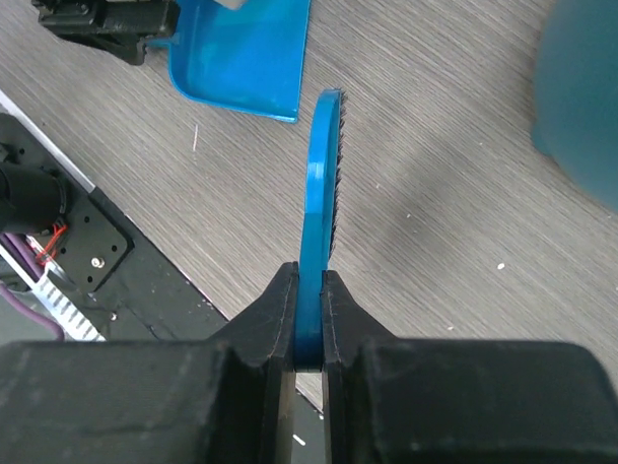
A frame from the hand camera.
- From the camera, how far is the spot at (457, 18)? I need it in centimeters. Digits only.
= 31
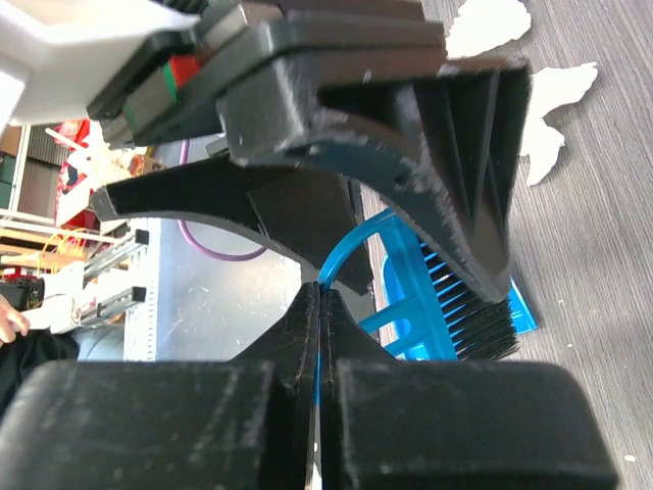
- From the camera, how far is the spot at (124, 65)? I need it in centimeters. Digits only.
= 9
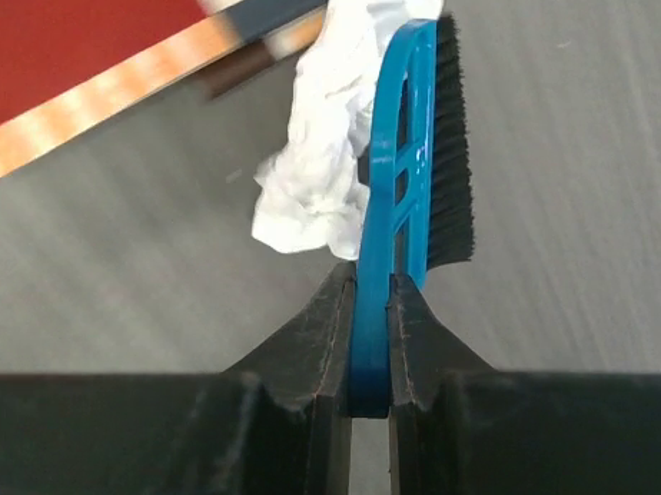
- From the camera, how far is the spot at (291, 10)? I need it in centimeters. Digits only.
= 18
